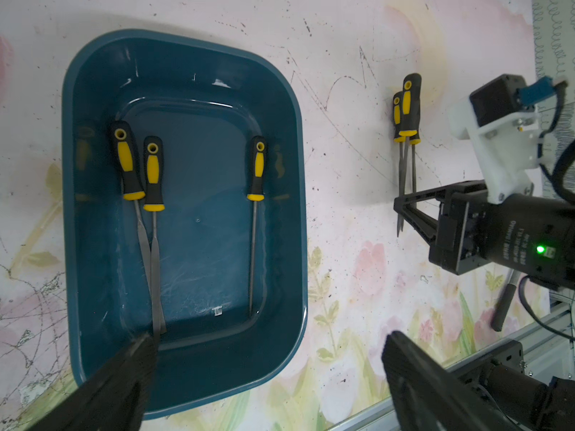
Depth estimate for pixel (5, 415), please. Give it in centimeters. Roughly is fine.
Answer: I'd say 17 cm.
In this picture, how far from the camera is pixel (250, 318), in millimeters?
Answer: I'd say 255 mm.
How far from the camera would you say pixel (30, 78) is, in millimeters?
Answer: Close to 174 mm.
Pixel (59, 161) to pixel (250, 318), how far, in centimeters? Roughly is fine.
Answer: About 22 cm.
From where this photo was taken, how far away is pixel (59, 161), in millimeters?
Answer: That's 183 mm.
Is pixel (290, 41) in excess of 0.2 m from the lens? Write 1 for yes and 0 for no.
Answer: 1
